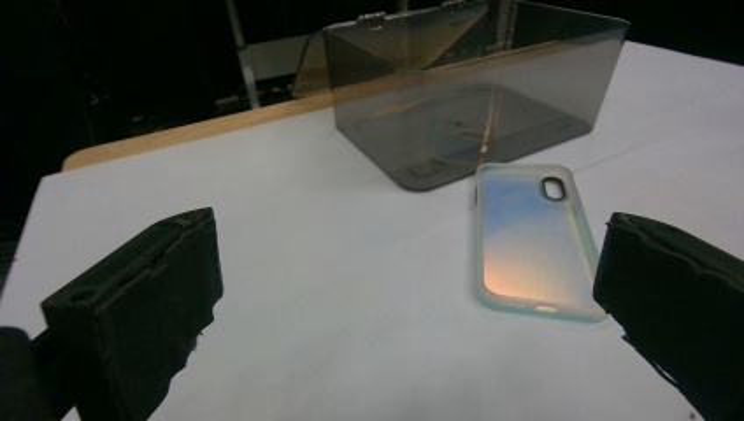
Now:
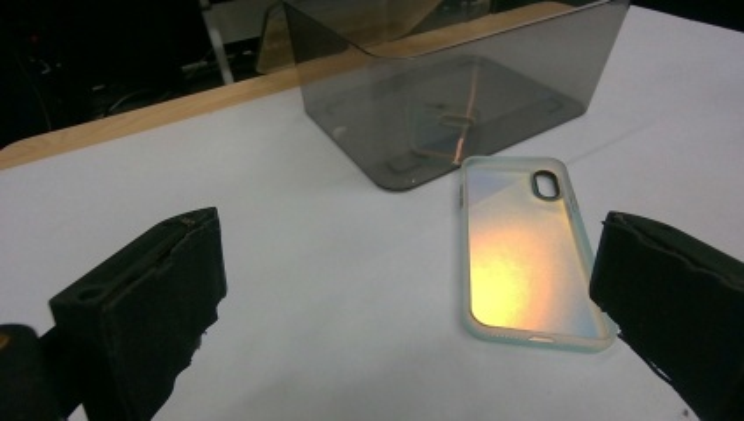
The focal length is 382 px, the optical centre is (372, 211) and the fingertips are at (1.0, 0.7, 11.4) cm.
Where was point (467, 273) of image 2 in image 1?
[480, 256]
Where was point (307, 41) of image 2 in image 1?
[343, 67]
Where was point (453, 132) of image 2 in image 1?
[469, 145]
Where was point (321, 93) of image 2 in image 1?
[353, 110]
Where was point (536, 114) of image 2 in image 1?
[545, 132]
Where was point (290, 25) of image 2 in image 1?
[327, 52]
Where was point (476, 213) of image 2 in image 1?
[489, 210]
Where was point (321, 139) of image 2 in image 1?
[350, 149]
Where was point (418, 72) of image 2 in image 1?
[440, 95]
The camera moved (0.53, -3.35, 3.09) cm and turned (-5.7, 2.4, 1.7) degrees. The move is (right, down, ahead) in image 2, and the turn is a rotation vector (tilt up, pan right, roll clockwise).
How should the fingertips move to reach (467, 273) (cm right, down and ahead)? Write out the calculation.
In image 1: (480, 256)
Lens distortion: small
Without the rotation = (480, 256) rotated by (5.7, -2.4, -1.7) degrees = (463, 215)
Shift in y = 215 - 273 = -58 px
Pixels from centre = 215 - 211 = 4 px
Depth = (focal length * move down - pixels from centre * move ahead) / shift = (382 * (-3.35) - 4 * 3.09) / (-58) = (-1279.7 - 12.36) / (-58) = -1292.06 / (-58) = 22.3 cm
Right of the camera = (x - centre x) * depth / focal length = (467 - 372) * 22.3 / 382 = 5.5 cm
Down from the camera = (y - centre y) * depth / focal length = (273 - 211) * 22.3 / 382 = 3.6 cm
Offset = (right, down, depth) - fingertips = (5.5, 3.6, 22.3) - (1.0, 0.7, 11.4) = (4.5, 2.9, 10.9) cm
Between the fingers? no
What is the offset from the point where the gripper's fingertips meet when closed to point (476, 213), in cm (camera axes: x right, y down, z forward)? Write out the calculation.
In image 1: (489, 210)
Lens distortion: small
Without the rotation = (489, 210) rotated by (5.7, -2.4, -1.7) degrees = (472, 169)
Shift in y = 169 - 213 = -44 px
Pixels from centre = 169 - 211 = -42 px
Depth = (focal length * move down - pixels from centre * move ahead) / shift = (382 * (-3.35) - (-42) * 3.09) / (-44) = (-1279.7 - (-129.78)) / (-44) = -1149.92 / (-44) = 26.1 cm
Right of the camera = (x - centre x) * depth / focal length = (476 - 372) * 26.1 / 382 = 7.1 cm
Down from the camera = (y - centre y) * depth / focal length = (213 - 211) * 26.1 / 382 = 0.1 cm
Offset = (right, down, depth) - fingertips = (7.1, 0.1, 26.1) - (1.0, 0.7, 11.4) = (6.1, -0.6, 14.7) cm
Between the fingers? no
